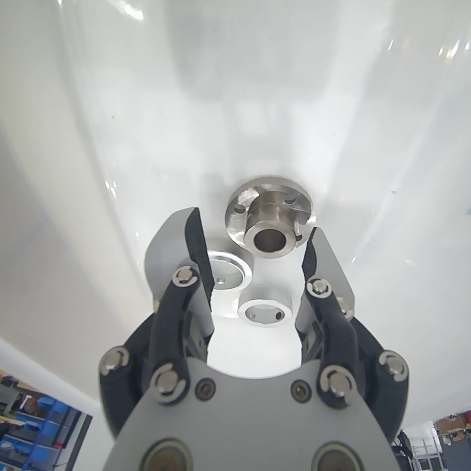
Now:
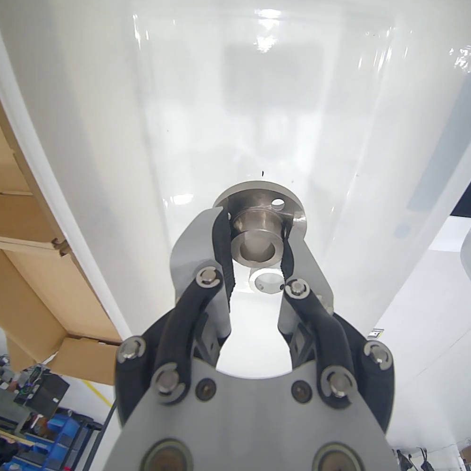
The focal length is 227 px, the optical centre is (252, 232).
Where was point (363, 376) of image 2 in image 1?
on the gripper
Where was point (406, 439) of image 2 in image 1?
hidden
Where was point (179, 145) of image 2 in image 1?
[135, 139]
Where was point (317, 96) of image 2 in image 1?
[354, 69]
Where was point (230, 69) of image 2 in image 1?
[211, 13]
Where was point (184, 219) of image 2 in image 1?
[152, 237]
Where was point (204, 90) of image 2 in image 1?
[168, 50]
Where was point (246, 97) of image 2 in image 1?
[238, 64]
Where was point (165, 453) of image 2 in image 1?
on the gripper
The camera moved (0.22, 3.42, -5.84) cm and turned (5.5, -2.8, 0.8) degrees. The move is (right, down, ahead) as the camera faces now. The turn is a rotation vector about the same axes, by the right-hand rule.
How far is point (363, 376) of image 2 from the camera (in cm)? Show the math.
In image 1: it moves with the camera, so can't triangulate
Estimated depth ≈ 6.8 cm
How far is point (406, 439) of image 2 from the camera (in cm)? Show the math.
In image 1: hidden, so can't triangulate
Estimated depth ≈ 307.1 cm
